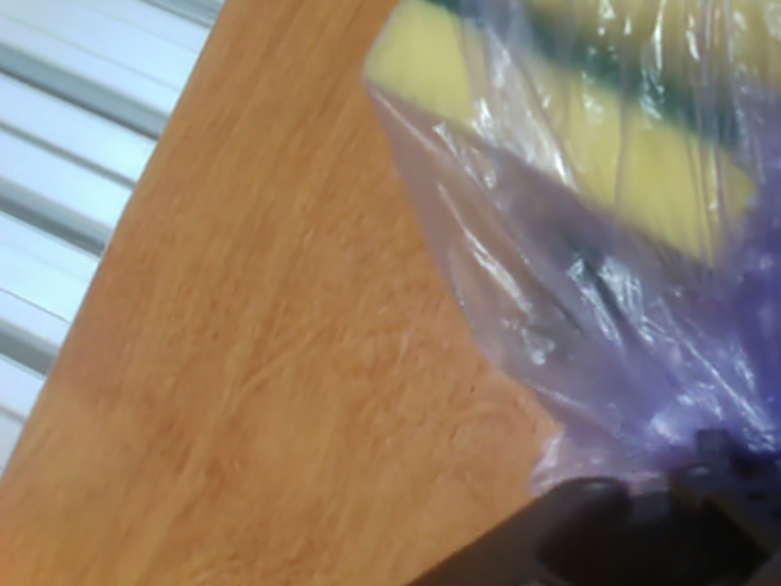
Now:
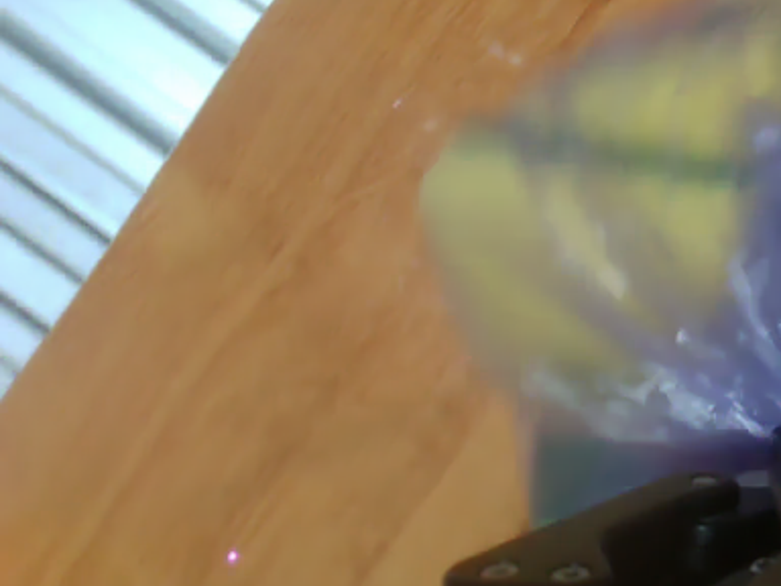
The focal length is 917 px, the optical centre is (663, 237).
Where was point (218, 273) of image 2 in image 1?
[120, 501]
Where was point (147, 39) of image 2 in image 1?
[11, 246]
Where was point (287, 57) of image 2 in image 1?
[165, 232]
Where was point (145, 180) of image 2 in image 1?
[27, 406]
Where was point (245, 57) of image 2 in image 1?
[118, 243]
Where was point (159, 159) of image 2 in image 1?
[40, 379]
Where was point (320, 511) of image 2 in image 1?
out of view
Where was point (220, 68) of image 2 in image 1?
[93, 260]
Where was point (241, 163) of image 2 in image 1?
[129, 365]
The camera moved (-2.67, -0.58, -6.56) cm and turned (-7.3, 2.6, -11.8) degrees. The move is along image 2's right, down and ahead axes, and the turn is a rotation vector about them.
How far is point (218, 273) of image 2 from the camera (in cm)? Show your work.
In image 1: (120, 501)
Lens distortion: small
With the camera's turn undone = (120, 501) rotated by (7.3, -2.6, 11.8) degrees = (43, 264)
Shift in x = 43 − 218 = -175 px
Pixels from centre = 43 − 663 = -620 px
Depth = (focal length × move right − pixels from centre × move ahead) / shift = (917 × (-2.67) − (-620) × (-6.56)) / (-175) = (-2448.39 − 4067.2) / (-175) = -6515.59 / (-175) = 37.2 cm
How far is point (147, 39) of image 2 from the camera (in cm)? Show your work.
In image 1: (11, 246)
Lens distortion: small
With the camera's turn undone = (11, 246) rotated by (7.3, -2.6, 11.8) degrees = (-40, -18)
Shift in x = -40 − 147 = -187 px
Pixels from centre = -40 − 663 = -703 px
Depth = (focal length × move right − pixels from centre × move ahead) / shift = (917 × (-2.67) − (-703) × (-6.56)) / (-187) = (-2448.39 − 4611.68) / (-187) = -7060.07 / (-187) = 37.8 cm
